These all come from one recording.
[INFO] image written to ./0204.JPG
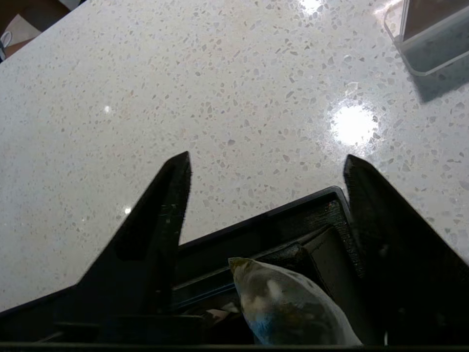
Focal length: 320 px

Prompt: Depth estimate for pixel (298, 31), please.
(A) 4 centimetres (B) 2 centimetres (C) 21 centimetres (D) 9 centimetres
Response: C

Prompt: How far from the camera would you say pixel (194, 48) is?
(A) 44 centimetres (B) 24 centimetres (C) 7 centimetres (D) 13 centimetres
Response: B

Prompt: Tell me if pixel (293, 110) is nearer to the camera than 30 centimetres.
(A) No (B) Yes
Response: B

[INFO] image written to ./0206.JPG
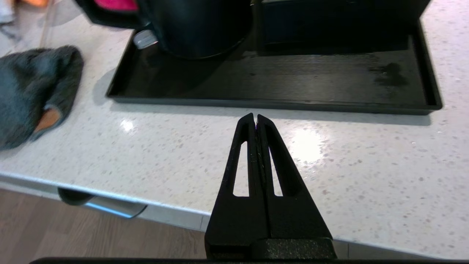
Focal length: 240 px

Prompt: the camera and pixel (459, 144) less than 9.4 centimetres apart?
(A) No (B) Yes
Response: A

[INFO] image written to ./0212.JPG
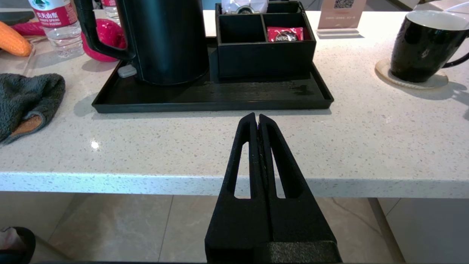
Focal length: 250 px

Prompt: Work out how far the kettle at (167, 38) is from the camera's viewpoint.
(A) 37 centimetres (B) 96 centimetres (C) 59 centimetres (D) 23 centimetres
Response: A

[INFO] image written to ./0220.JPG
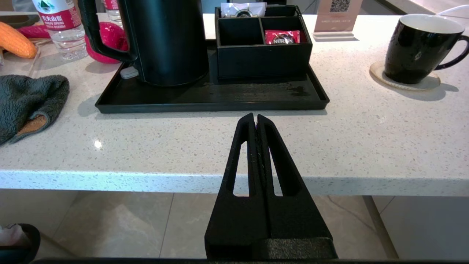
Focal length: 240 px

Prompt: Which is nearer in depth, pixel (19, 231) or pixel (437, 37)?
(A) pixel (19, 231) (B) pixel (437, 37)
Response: B

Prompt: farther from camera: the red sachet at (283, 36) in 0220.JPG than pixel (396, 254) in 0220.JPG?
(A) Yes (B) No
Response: B

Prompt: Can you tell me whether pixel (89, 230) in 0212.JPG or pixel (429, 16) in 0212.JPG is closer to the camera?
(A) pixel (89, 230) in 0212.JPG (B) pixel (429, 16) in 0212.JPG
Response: B

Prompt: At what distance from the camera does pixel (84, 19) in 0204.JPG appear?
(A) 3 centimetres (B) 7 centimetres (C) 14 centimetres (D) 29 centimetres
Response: D

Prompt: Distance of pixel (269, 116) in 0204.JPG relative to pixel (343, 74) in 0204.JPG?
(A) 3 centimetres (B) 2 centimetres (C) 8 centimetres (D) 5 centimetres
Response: D

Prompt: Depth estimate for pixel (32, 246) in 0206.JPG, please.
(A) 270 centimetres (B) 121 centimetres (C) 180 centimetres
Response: B

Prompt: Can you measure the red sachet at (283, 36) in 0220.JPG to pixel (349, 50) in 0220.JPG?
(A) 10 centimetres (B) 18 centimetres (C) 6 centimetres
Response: B

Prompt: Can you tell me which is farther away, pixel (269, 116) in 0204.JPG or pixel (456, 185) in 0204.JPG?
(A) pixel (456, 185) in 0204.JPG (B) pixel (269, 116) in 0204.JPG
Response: B

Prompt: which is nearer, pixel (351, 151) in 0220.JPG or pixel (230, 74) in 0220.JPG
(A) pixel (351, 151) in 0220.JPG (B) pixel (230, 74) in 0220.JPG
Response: A

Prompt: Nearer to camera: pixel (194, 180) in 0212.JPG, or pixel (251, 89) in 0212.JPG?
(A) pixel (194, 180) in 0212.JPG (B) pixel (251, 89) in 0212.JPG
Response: A

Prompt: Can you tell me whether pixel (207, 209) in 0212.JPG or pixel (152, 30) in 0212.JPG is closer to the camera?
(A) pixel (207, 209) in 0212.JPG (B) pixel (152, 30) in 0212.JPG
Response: B

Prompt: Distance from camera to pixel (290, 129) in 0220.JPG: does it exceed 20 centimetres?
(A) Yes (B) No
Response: A

